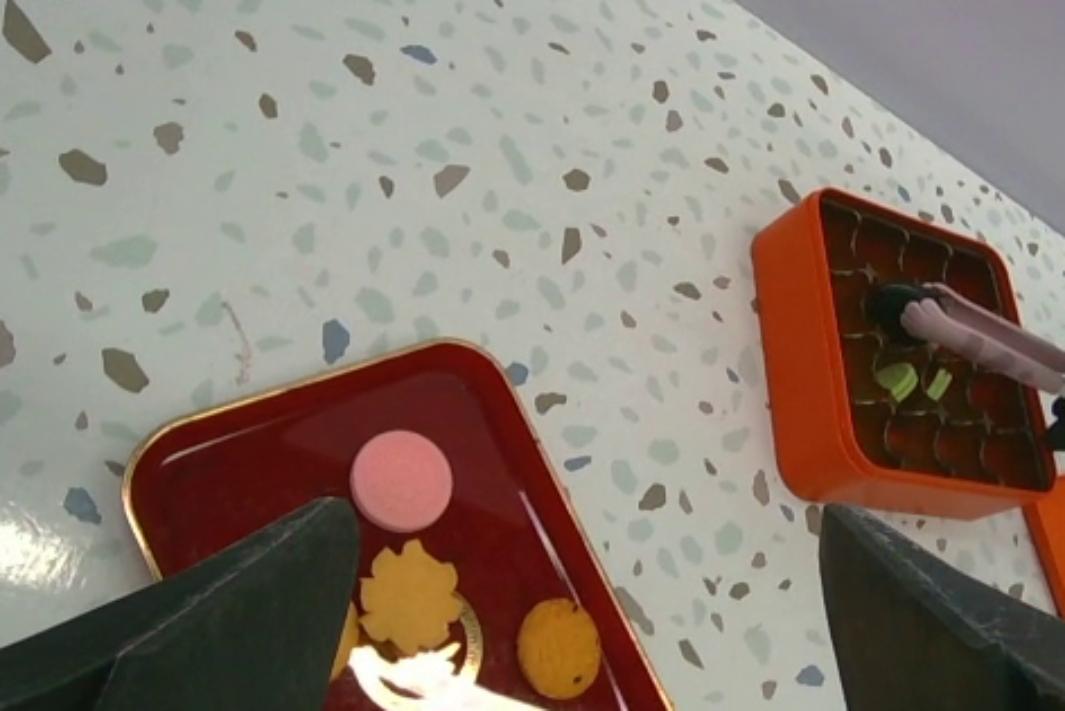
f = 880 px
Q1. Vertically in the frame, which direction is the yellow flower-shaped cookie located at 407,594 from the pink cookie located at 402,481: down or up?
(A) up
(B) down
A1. B

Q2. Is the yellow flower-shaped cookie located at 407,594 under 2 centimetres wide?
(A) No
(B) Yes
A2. A

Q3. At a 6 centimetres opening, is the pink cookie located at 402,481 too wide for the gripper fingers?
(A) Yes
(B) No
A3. B

